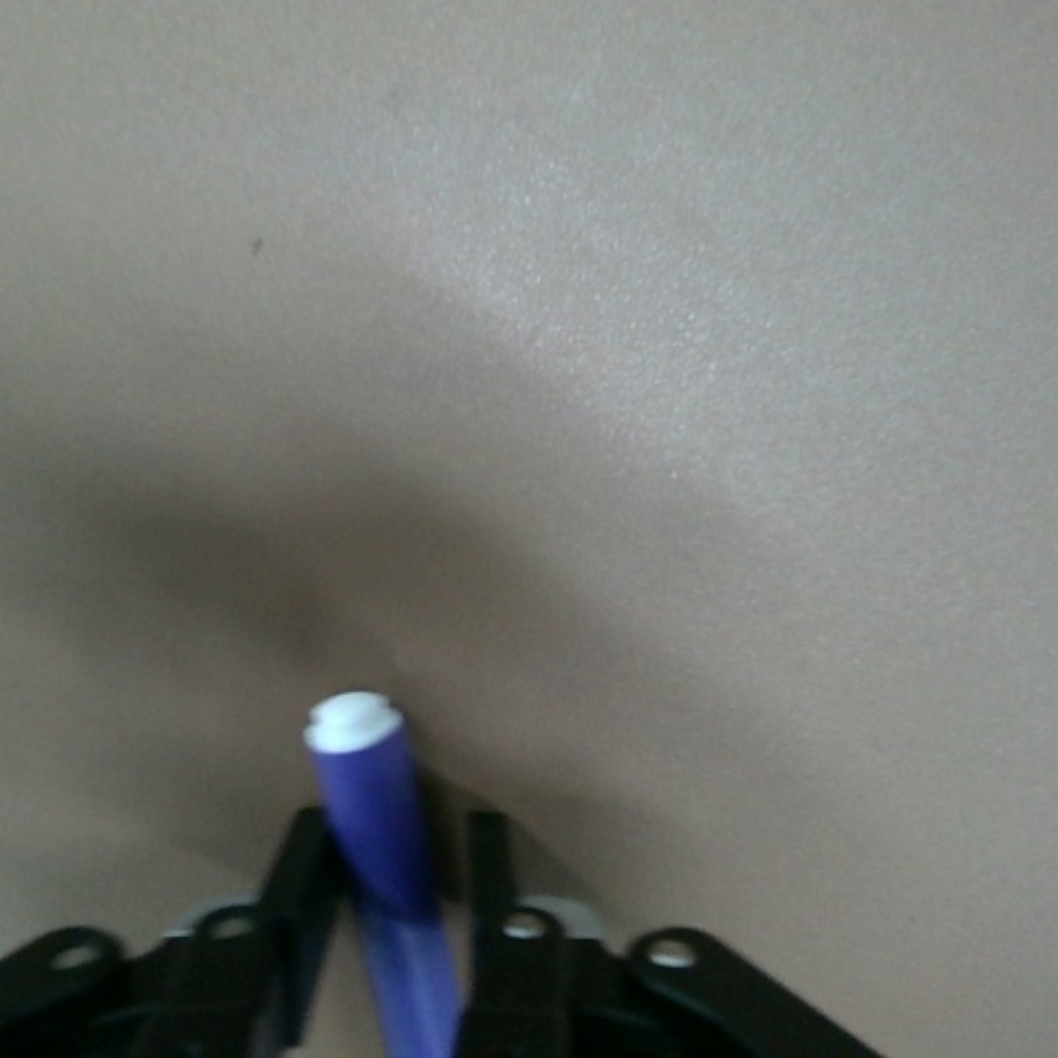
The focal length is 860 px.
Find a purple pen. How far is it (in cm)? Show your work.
Position in the image: (355, 737)
Edge pixels: (355, 884), (430, 867)
Span in pixels = √((430 - 355)² + (884 - 867)²) = 77 px
Actual span ≈ 1.3 cm
Distance = focal length × actual span / span in pixels = 860 × 1.3 / 77 = 14.5 cm
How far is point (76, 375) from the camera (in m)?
0.136
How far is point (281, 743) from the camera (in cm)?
14.8
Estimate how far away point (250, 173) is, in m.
0.130
